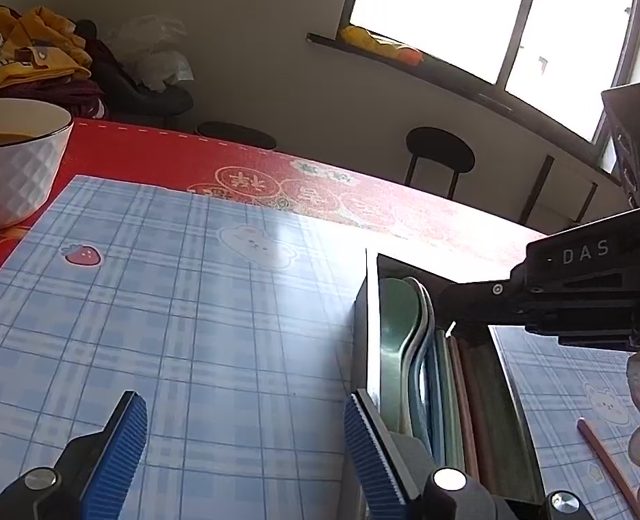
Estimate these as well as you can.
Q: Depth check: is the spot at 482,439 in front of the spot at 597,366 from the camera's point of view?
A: Yes
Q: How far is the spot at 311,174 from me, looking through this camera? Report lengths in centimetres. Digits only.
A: 54.4
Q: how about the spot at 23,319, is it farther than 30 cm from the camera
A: No
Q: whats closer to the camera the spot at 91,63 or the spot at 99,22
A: spot at 91,63
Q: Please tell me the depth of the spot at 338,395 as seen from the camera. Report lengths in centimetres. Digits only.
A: 22.4
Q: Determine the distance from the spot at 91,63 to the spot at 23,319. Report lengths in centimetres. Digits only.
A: 78.8
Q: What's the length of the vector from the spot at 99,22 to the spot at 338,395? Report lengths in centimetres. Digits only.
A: 123.2
